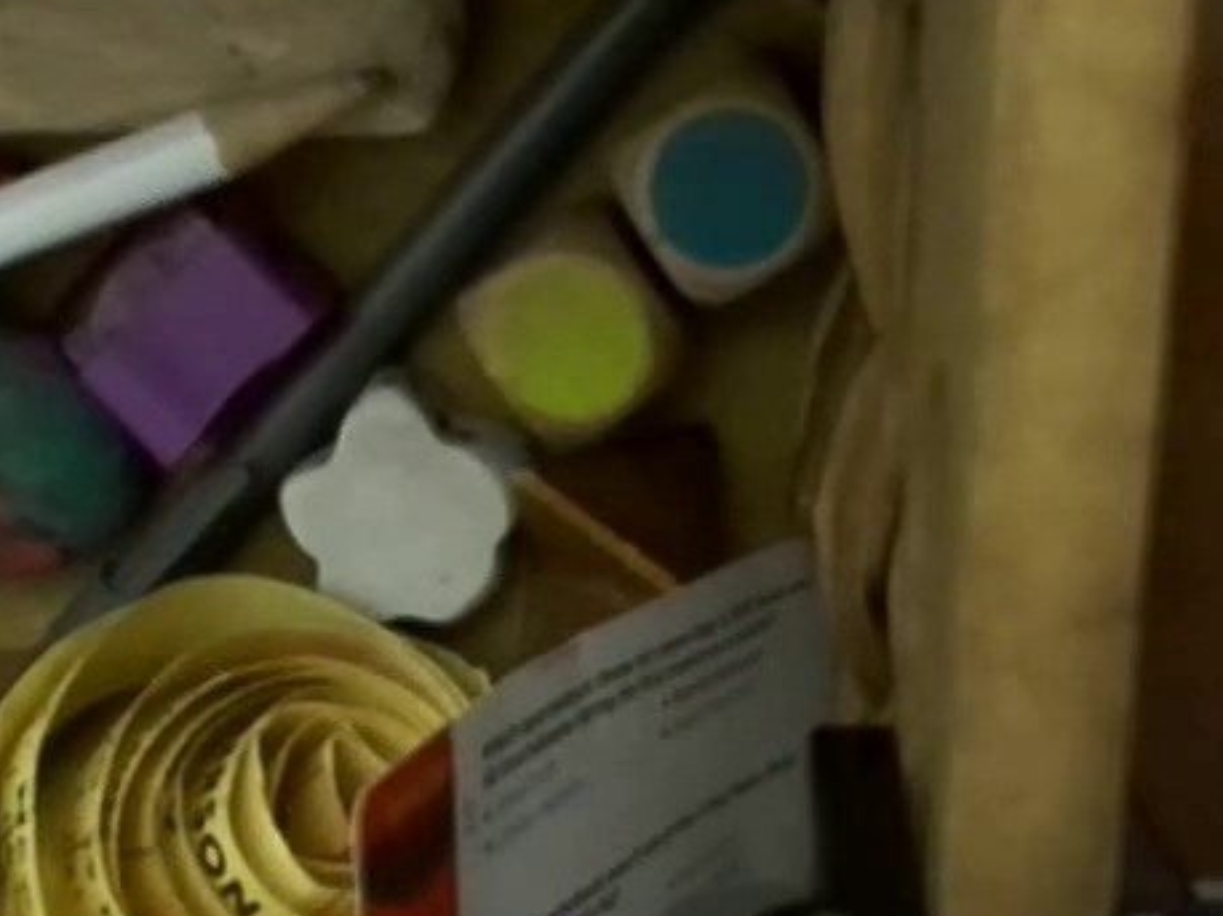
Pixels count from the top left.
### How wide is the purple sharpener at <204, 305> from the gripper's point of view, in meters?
0.025

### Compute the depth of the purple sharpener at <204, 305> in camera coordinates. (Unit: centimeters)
21.7

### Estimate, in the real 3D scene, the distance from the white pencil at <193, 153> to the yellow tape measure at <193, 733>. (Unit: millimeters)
63

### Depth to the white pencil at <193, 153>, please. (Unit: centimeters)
21.2

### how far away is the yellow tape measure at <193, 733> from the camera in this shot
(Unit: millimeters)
209

